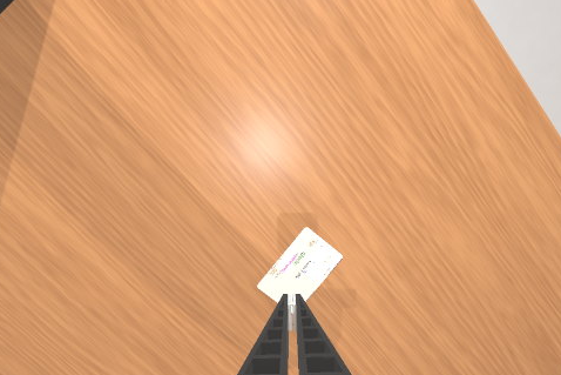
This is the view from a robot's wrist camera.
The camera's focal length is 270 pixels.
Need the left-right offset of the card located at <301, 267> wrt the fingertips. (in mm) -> right 11 mm
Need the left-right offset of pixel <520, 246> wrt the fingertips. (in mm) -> right 260 mm
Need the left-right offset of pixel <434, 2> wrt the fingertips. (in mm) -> right 141 mm
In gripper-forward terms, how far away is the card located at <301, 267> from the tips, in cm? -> about 11.9 cm
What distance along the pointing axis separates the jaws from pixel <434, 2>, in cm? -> about 12.1 cm
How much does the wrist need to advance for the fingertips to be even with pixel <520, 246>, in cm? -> about 13.0 cm
